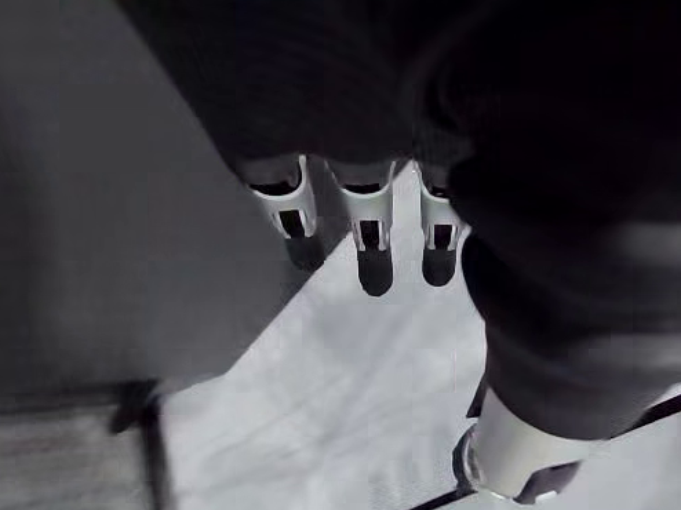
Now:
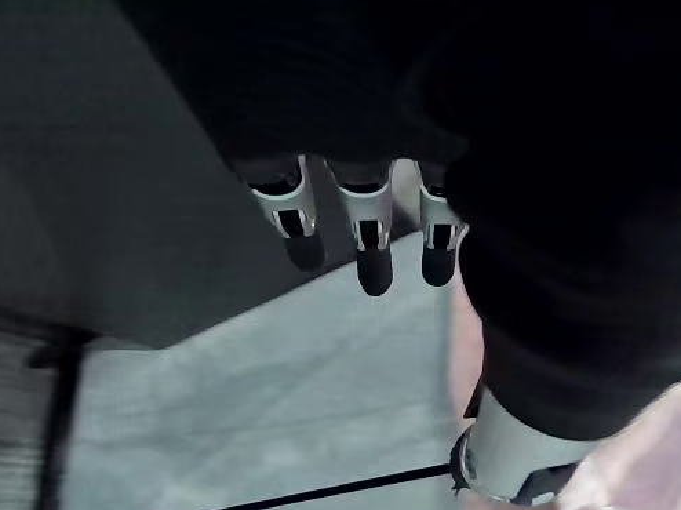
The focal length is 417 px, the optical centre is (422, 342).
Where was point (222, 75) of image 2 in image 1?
on the gripper
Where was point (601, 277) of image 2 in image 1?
on the gripper
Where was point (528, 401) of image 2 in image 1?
on the gripper
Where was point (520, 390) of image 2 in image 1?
on the gripper
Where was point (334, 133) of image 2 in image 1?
on the gripper
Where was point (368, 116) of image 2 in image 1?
on the gripper
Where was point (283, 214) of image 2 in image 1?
on the gripper
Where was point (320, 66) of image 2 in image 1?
on the gripper
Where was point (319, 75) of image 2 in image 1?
on the gripper
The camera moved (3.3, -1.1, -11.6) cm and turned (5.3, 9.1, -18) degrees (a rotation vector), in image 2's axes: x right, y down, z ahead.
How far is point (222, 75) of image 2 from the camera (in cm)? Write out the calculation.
Same point in image 1: it moves with the camera, so can't triangulate
Depth by eye ≈ 6.7 cm
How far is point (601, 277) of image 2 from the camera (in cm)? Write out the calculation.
Same point in image 1: it moves with the camera, so can't triangulate
Depth by eye ≈ 6.2 cm
